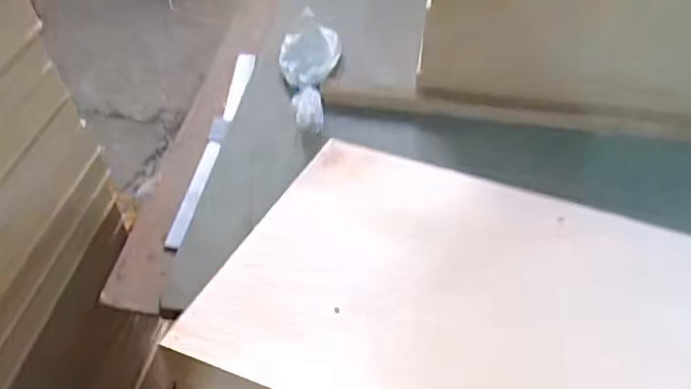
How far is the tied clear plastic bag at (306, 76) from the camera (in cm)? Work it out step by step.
Opposite edges: (322, 24), (297, 125)
Real size ≈ 10.1 cm
Size in the image = √((322 − 297)² + (125 − 24)²) = 104 px
Focal length ≈ 600 px
Depth = focal length × real size ÷ size in the image = 600 × 10.1 ÷ 104 = 58.3 cm
